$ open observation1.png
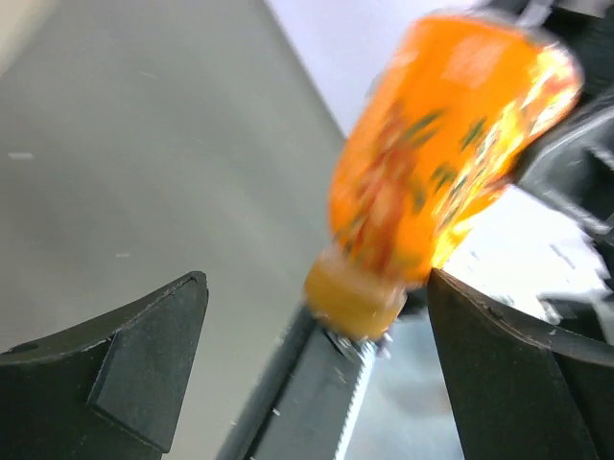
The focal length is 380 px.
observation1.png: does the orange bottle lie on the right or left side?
right

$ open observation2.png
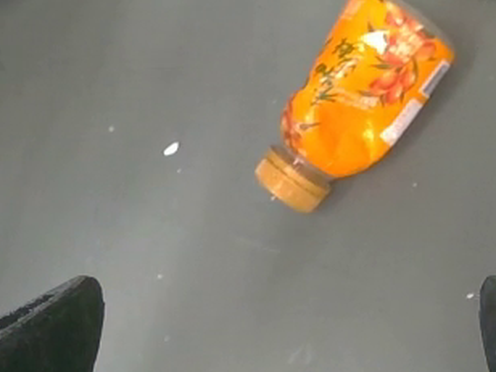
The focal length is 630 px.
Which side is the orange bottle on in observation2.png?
right

